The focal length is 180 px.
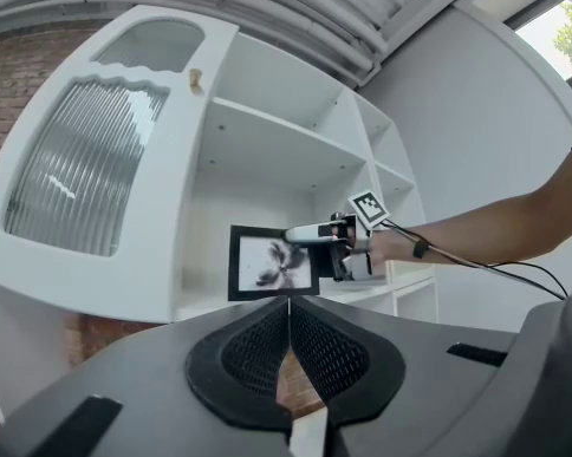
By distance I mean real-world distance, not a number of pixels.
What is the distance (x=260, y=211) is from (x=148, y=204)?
1.163 feet

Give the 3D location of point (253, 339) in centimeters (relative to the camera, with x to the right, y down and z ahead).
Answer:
(-1.5, 5.2, 7.7)

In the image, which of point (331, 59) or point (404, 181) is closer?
point (404, 181)

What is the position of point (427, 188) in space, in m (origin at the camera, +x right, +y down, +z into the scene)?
(0.758, -0.199, 0.797)

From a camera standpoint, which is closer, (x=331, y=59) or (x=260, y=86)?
(x=260, y=86)

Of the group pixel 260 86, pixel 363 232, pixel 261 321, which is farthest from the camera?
pixel 260 86

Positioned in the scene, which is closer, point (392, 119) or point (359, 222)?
point (359, 222)

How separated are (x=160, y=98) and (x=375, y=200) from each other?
1.295ft

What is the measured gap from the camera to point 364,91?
3.686 ft

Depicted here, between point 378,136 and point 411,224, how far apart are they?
42.0 centimetres

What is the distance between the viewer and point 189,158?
0.632ft

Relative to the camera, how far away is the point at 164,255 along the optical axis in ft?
0.536

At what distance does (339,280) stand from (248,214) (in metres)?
0.294

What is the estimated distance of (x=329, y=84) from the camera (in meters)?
0.483

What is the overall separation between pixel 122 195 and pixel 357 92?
5.547ft

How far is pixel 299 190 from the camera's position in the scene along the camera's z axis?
59.1 cm

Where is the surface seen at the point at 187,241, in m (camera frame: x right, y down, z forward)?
(-0.235, 0.035, 0.396)

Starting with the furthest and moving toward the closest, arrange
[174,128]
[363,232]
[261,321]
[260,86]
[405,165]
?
[405,165]
[260,86]
[363,232]
[174,128]
[261,321]

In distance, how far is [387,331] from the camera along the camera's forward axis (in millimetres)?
67

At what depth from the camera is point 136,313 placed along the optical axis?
13.9 centimetres

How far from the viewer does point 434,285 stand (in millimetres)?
474

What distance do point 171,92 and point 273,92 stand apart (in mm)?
438

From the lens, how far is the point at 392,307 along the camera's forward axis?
349mm
